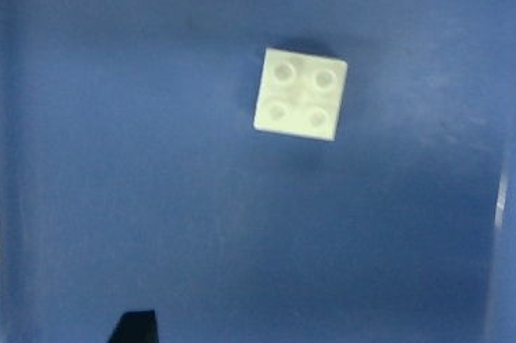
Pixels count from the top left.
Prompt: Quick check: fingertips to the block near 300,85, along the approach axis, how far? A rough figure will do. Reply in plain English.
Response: In the gripper's forward direction, the gap from the tips to the block near 300,85 measures 86 millimetres.

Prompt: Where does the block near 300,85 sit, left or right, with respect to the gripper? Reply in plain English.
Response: Horizontally, the block near 300,85 is offset from the gripper to the left.

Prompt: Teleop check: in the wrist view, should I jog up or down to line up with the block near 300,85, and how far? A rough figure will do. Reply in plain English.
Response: On the wrist cam picture, the block near 300,85 is away from where the fingers aim, vertically, by 49 millimetres up.

